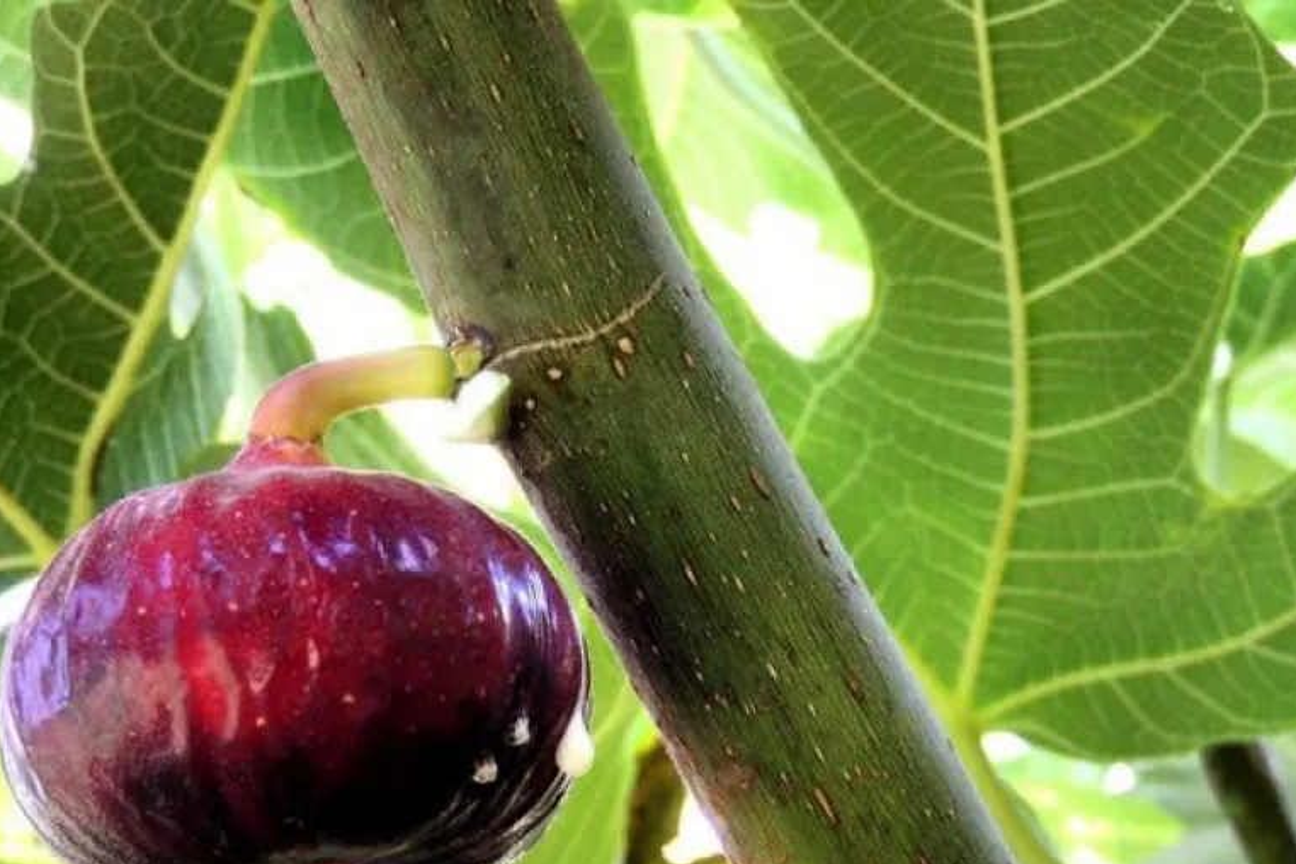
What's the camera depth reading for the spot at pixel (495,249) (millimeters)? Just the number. 210
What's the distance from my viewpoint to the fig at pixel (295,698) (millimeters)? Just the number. 210
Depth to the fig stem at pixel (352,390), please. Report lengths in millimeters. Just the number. 229
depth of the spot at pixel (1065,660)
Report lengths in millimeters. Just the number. 309
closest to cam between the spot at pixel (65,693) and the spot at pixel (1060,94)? spot at pixel (65,693)
